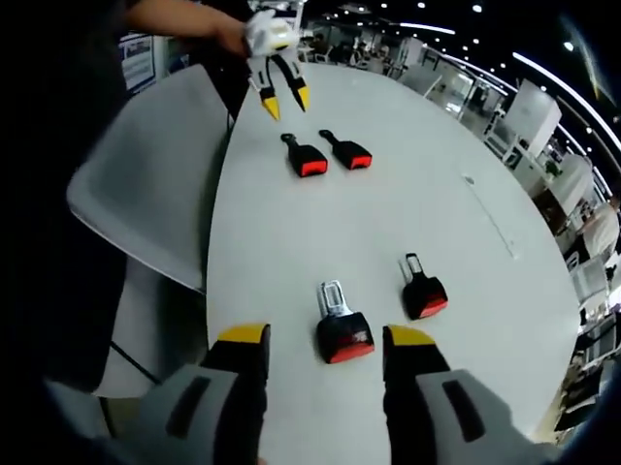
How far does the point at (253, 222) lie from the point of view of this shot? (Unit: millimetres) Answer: 261 millimetres or so.
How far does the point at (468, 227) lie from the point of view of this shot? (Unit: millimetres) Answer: 323 millimetres or so.
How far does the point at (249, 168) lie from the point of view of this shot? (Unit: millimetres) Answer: 324 millimetres or so.
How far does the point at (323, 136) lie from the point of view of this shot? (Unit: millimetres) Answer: 414 millimetres or so.
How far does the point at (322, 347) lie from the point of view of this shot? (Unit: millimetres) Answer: 175 millimetres or so.
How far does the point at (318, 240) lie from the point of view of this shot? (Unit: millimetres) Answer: 259 millimetres or so.
